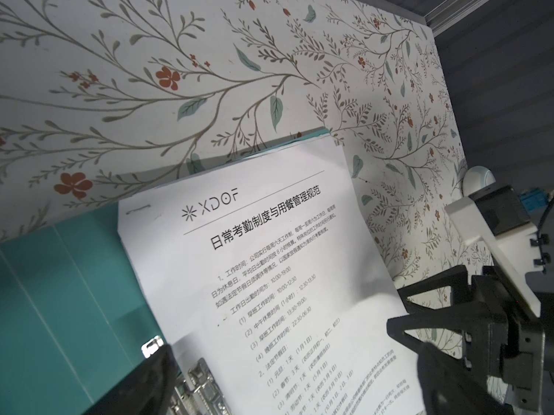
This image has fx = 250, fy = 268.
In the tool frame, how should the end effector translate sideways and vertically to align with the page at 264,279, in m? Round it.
Aligning the claw with the page at 264,279 in the gripper frame takes 0.02 metres to the left and 0.04 metres down.
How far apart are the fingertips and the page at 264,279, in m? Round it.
Straight-line range from the fingertips to the page at 264,279: 0.11 metres.
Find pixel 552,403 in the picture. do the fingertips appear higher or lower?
In the picture, the fingertips appear higher than pixel 552,403.
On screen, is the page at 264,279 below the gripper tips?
No.
